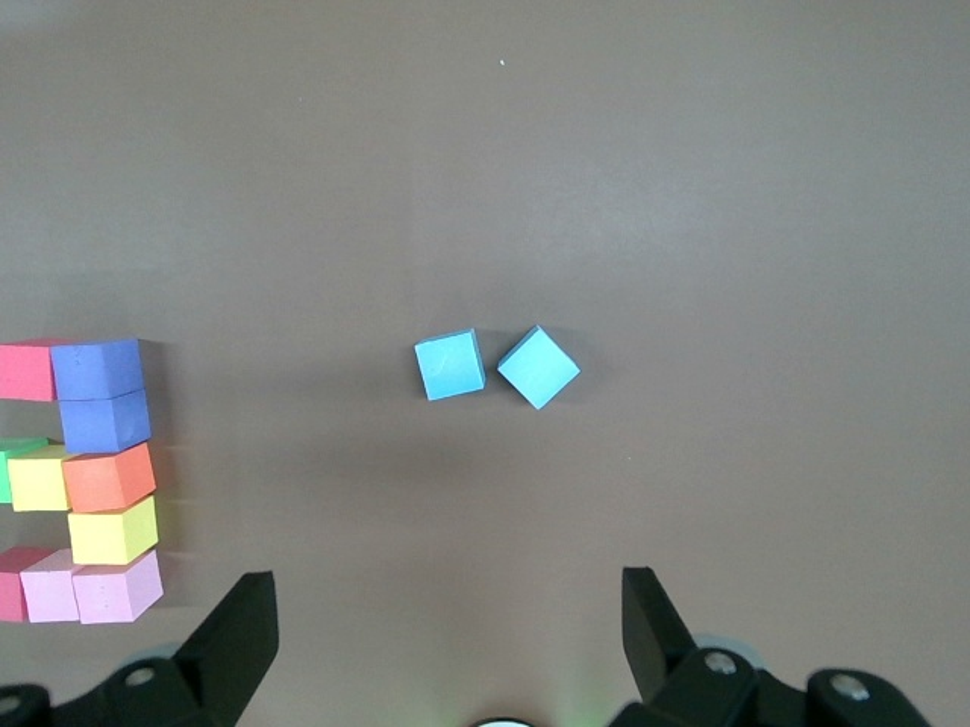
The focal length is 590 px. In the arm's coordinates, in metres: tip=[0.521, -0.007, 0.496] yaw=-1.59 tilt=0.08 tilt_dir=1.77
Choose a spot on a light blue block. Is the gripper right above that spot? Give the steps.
Light blue block: pixel (537, 367)
Where the gripper would land: (509, 365)
Gap right in the image: about 0.029 m
Gap up in the image: about -0.001 m
Image right, in the arm's axes = (cos(yaw), sin(yaw)) = (cos(-1.59), sin(-1.59)) = (-0.019, -1.000)
Image up, in the arm's axes = (-sin(yaw), cos(yaw)) = (1.000, -0.019)
Move = gap right * image right + gap up * image up = 0.029 * (-0.019, -1.000) + (-0.001) * (1.000, -0.019) = (-0.002, -0.029) m
New position = tip + move = (0.521, -0.007) + (-0.002, -0.029) = (0.519, -0.036) m
Length of the move = sqrt((-0.002)^2 + (-0.029)^2) = 0.029 m
Lined up (within 0.02 m)? 0.029 >= 0.02, so no
